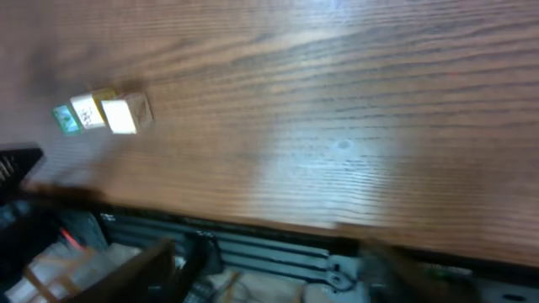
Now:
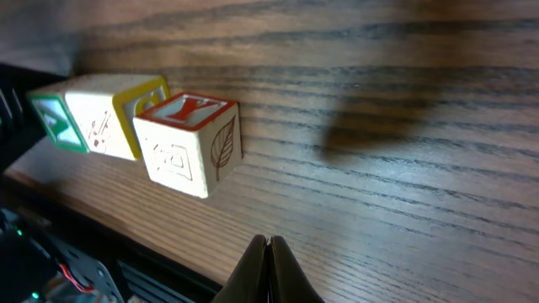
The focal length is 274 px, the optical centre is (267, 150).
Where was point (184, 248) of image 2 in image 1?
[139, 191]
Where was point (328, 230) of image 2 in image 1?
[196, 144]
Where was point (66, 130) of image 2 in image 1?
[70, 119]
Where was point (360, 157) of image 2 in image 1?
[193, 104]
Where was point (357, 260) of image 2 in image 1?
[212, 157]
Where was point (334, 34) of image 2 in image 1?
[169, 60]
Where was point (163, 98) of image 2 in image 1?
[114, 97]
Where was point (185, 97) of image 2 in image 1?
[123, 93]
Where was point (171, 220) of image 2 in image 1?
[128, 172]
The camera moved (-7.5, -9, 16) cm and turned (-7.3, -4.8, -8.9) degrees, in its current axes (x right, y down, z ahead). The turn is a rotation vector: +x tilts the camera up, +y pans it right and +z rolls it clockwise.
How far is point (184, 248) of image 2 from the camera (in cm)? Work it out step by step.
In image 1: (139, 191)
Lens distortion: small
Corrected for the turn = (139, 191) rotated by (7.3, 4.8, 8.9) degrees = (165, 137)
Shift in y = 137 − 248 = -111 px
Pixels from centre = 137 − 150 = -13 px
Depth = (focal length × move down − pixels from centre × move ahead) ÷ shift = (274 × (-9) − (-13) × 16) ÷ (-111) = (-2466 − (-208)) ÷ (-111) = -2258 ÷ (-111) = 20.3 cm
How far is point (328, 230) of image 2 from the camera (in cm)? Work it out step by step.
In image 1: (196, 144)
Lens distortion: small
Corrected for the turn = (196, 144) rotated by (7.3, 4.8, 8.9) degrees = (224, 100)
Shift in y = 100 − 230 = -130 px
Pixels from centre = 100 − 150 = -50 px
Depth = (focal length × move down − pixels from centre × move ahead) ÷ shift = (274 × (-9) − (-50) × 16) ÷ (-130) = (-2466 − (-800)) ÷ (-130) = -1666 ÷ (-130) = 12.8 cm
